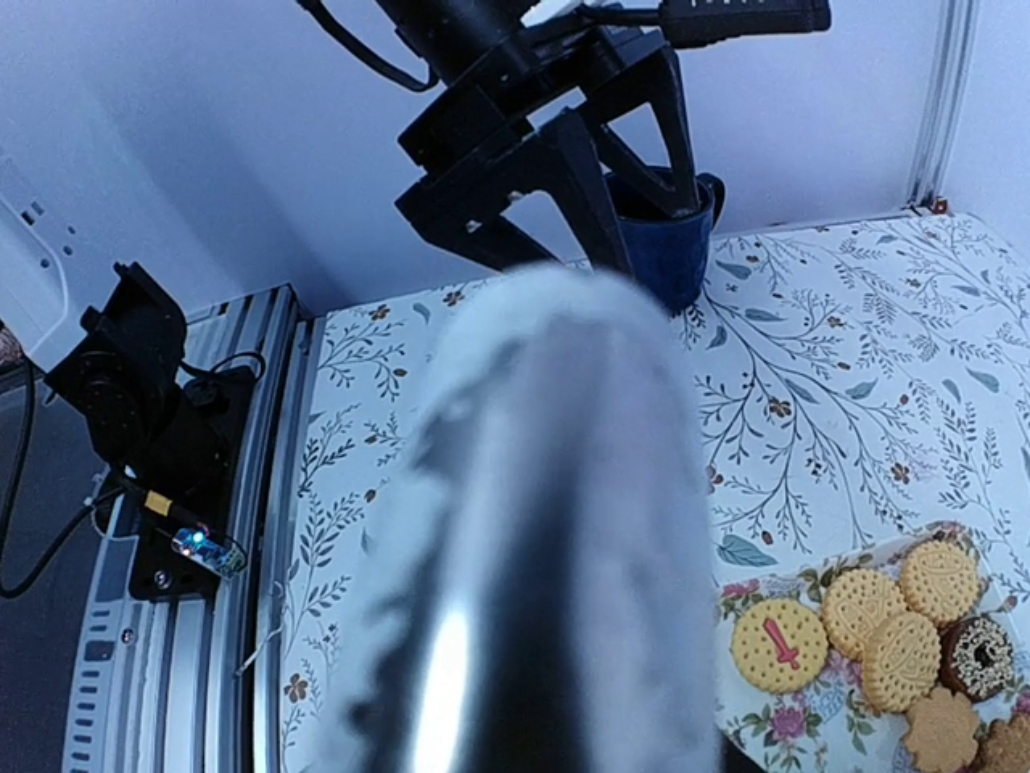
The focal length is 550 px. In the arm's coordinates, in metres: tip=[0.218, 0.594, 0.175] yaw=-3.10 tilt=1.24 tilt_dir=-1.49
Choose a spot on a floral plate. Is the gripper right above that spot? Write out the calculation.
Floral plate: pixel (821, 728)
Spot straight below the gripper: (569, 755)
Error right in the image ≈ 0.116 m
Error up in the image ≈ -0.008 m, ignoring height (the point only appears above the landing spot because of the viewpoint)
Image right, in the arm's axes = (cos(yaw), sin(yaw)) = (cos(-3.10), sin(-3.10)) = (-0.999, -0.042)
Image up, in the arm's axes = (-sin(yaw), cos(yaw)) = (0.042, -0.999)
Move = error right · image right + error up · image up = 0.116 · (-0.999, -0.042) + (-0.008) · (0.042, -0.999) = (-0.116, 0.003) m
New position = tip + move = (0.218, 0.594) + (-0.116, 0.003) = (0.102, 0.597) m
Length of the move = √((-0.116)² + 0.003²) = 0.116 m
Lined up (within 0.02 m)? 0.116 ≥ 0.02, so no
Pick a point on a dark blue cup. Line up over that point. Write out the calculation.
Dark blue cup: pixel (667, 248)
Spot straight below the gripper: (569, 755)
Error right in the image ≈ 0.090 m
Error up in the image ≈ 0.277 m
Image right, in the arm's axes = (cos(yaw), sin(yaw)) = (cos(-3.10), sin(-3.10)) = (-0.999, -0.042)
Image up, in the arm's axes = (-sin(yaw), cos(yaw)) = (0.042, -0.999)
Move = error right · image right + error up · image up = 0.090 · (-0.999, -0.042) + 0.277 · (0.042, -0.999) = (-0.078, -0.281) m
New position = tip + move = (0.218, 0.594) + (-0.078, -0.281) = (0.140, 0.313) m
Length of the move = √((-0.078)² + (-0.281)²) = 0.292 m
Lined up already (within 0.02 m)? 0.292 ≥ 0.02, so no
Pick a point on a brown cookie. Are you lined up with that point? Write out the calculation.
Brown cookie: pixel (863, 596)
Spot straight below the gripper: (569, 755)
Error right in the image ≈ 0.150 m
Error up in the image ≈ 0.050 m
Image right, in the arm's axes = (cos(yaw), sin(yaw)) = (cos(-3.10), sin(-3.10)) = (-0.999, -0.042)
Image up, in the arm's axes = (-sin(yaw), cos(yaw)) = (0.042, -0.999)
Move = error right · image right + error up · image up = 0.150 · (-0.999, -0.042) + 0.050 · (0.042, -0.999) = (-0.148, -0.056) m
New position = tip + move = (0.218, 0.594) + (-0.148, -0.056) = (0.070, 0.538) m
Length of the move = √((-0.148)² + (-0.056)²) = 0.158 m
Lined up (within 0.02 m)? 0.158 ≥ 0.02, so no
